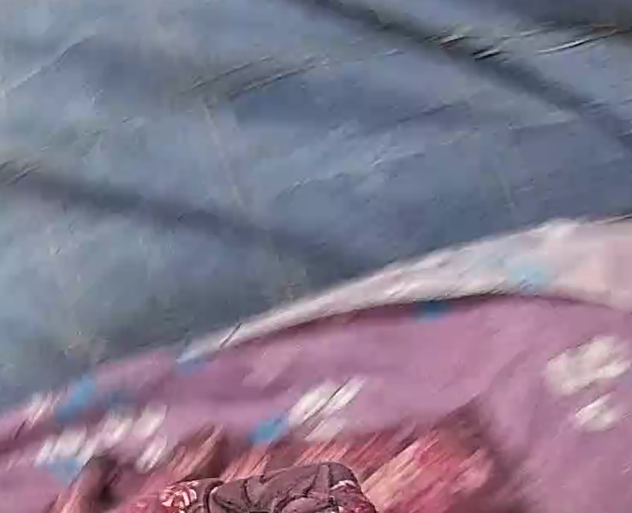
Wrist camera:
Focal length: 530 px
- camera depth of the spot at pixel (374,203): 328 millimeters
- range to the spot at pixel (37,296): 361 millimeters
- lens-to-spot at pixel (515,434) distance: 207 millimeters
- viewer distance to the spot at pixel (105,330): 356 millimeters
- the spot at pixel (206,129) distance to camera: 338 millimeters
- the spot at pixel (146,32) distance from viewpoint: 332 millimeters
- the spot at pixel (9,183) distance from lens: 357 millimeters
